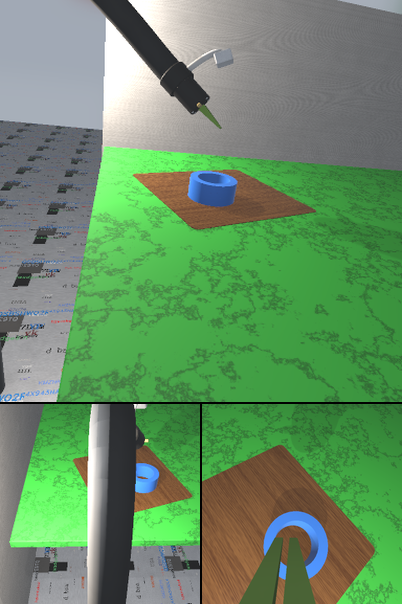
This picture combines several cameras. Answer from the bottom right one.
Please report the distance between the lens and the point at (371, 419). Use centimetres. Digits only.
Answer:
48.1
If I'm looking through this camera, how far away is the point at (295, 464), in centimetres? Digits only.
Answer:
34.9
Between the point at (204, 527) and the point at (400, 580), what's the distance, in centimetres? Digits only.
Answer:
40.8
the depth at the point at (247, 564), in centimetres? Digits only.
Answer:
25.9
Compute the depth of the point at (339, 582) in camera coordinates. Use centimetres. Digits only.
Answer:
28.3
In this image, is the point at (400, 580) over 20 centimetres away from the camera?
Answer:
Yes
